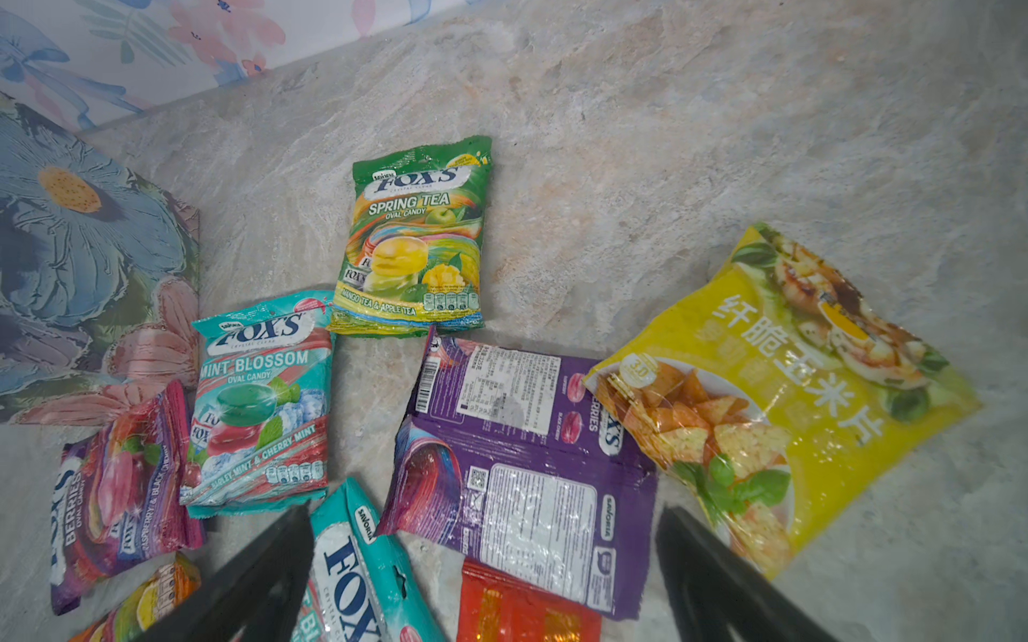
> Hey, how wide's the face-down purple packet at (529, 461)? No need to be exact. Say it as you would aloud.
seven inches
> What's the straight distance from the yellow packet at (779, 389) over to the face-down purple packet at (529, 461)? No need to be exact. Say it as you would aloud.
five inches
